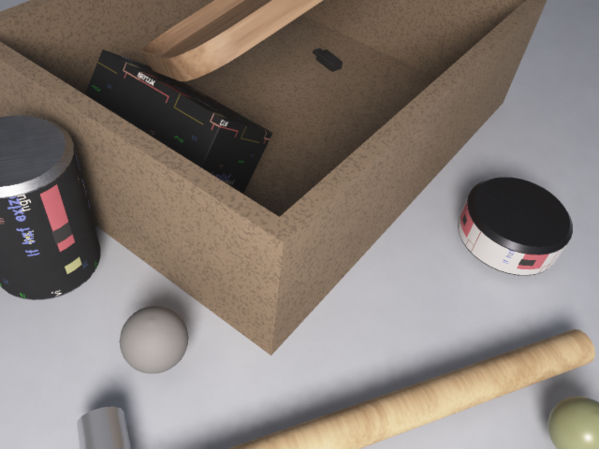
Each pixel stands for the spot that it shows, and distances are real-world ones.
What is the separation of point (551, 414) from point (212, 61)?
0.305 m

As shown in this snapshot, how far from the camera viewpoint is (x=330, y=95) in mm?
595

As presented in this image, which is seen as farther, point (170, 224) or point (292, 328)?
point (292, 328)

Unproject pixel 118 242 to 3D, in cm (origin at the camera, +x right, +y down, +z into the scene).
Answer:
(-14.1, 1.4, 44.4)

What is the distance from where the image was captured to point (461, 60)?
442 mm

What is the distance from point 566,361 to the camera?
38.3cm

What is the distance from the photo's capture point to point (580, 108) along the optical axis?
628mm

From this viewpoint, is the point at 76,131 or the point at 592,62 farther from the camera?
the point at 592,62

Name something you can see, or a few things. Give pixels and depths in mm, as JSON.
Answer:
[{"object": "can", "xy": [43, 211], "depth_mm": 344}, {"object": "box", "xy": [181, 118], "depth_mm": 415}, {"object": "plug", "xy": [328, 59], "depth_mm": 624}]

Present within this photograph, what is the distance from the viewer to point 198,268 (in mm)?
383

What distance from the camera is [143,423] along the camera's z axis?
13.83 inches

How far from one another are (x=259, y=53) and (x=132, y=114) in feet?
0.801

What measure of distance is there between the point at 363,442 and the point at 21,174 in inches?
10.03

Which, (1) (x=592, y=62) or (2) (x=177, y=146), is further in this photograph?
(1) (x=592, y=62)

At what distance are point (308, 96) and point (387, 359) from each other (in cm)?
30.2

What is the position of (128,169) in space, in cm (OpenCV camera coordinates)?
(-10.9, -3.5, 36.4)

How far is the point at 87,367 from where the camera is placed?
1.222 ft

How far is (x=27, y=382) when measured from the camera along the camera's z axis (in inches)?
14.26
